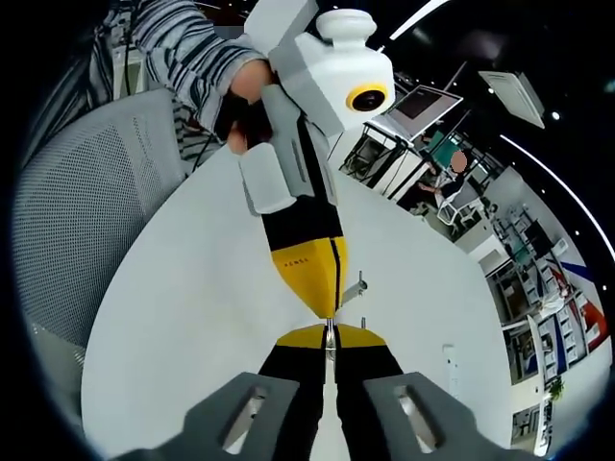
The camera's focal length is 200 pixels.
Prompt: distance from camera to the point at column 445, row 129? In millimeters, please. Reply in plain English.
Response: It's roughly 1422mm from the lens.

Prompt: What's the camera-distance offset of the point at column 366, row 275 beyond the point at column 349, row 84? In millimeters, please. Reply in plain English.
Response: By about 257mm.

Prompt: How far away from the viewer does the point at column 451, row 318 sit? In millimeters, please. Reply in plain English.
Response: I'd estimate 402mm.

Prompt: depth check: the point at column 351, row 256 beyond the point at column 285, row 318? (Y/N)
Response: Y

Prompt: what depth is the point at column 369, row 294 at
In millimeters, please. Reply in plain English.
Response: The depth is 324mm.

